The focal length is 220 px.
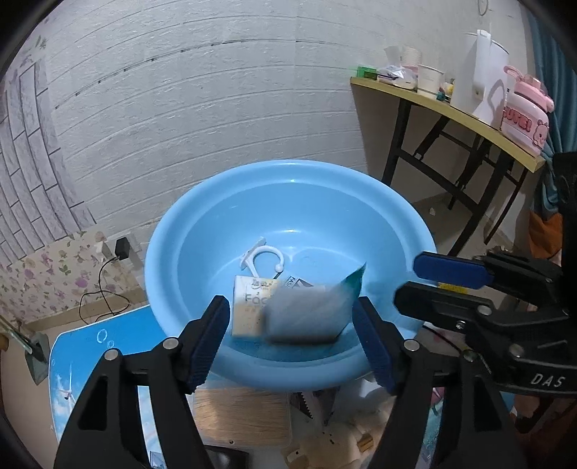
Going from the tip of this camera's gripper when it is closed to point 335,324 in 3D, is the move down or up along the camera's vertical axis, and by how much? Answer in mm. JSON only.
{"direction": "down", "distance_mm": 28}

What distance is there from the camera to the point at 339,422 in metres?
0.140

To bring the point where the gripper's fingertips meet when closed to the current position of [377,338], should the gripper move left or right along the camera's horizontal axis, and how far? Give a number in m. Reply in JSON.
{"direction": "right", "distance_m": 0.036}

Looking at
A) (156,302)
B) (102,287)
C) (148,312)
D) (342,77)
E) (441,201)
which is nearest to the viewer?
(156,302)

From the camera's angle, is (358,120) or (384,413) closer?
(384,413)

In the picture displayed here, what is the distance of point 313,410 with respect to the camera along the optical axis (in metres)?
0.132

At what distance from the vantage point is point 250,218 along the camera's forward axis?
0.274 m

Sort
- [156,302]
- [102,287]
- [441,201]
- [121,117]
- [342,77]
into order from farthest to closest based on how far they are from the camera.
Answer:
1. [441,201]
2. [102,287]
3. [342,77]
4. [121,117]
5. [156,302]

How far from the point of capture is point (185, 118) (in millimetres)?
459

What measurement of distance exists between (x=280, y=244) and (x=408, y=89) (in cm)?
53.1

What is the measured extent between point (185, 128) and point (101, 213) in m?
0.373

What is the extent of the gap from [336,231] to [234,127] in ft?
1.472

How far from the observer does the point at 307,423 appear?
0.142 metres

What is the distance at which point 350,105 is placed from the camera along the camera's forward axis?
0.616 meters

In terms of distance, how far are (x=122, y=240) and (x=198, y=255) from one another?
1.910ft

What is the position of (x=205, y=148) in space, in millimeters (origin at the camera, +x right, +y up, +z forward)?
(-236, 257, 541)

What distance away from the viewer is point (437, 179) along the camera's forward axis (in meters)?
0.561

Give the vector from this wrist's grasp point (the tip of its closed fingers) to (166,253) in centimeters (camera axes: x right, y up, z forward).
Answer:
(-10.8, 2.4, 4.2)

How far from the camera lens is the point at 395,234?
21.0 cm

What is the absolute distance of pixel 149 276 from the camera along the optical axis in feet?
0.460

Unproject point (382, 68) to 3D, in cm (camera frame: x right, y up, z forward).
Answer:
(25.7, 48.4, 43.7)

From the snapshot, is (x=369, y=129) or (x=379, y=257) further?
(x=369, y=129)

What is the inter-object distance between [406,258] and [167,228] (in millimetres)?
223

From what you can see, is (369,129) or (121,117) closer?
(121,117)

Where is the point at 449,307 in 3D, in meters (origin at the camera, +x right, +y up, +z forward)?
(0.074, -0.031, 0.080)

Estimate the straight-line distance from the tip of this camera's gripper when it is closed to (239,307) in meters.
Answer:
0.081

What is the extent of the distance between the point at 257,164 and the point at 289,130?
0.421 metres
